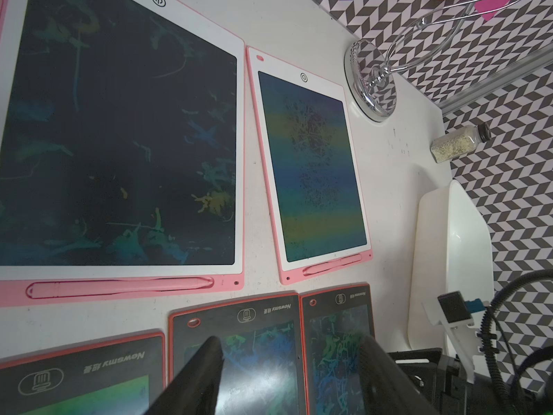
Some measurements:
- If a robot mixed up left and right and fetched what it thought was the left one of the tablet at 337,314 and the small spice bottle at 457,143 in this image, which would it bring, the small spice bottle at 457,143 or the tablet?
A: the tablet
B: the small spice bottle
- B: the small spice bottle
- If the image is revealed gradually from the bottom up, which of the tablet or the small spice bottle at 457,143 appears last?
A: the small spice bottle
B: the tablet
- A: the small spice bottle
- Which would a vertical shutter slit moving right-to-left across the frame expose first, the tablet or the small spice bottle at 457,143?
A: the tablet
B: the small spice bottle
- B: the small spice bottle
- Scanning the photo from top to bottom, do you reach the tablet before the small spice bottle at 457,143?
A: no
B: yes
- A: no
- Suppose a radar at the camera lens pinged once. Would the echo off the tablet arrive before the echo off the small spice bottle at 457,143?
A: yes
B: no
- A: yes
